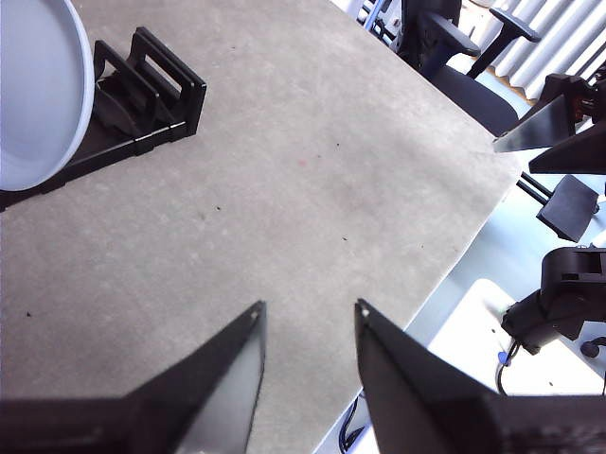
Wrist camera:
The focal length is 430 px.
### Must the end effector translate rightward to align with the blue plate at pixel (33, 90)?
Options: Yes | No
No

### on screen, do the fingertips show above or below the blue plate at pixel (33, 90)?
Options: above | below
below

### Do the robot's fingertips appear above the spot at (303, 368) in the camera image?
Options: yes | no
yes

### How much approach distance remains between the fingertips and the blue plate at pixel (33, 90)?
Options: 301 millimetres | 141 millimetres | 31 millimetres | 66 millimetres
301 millimetres

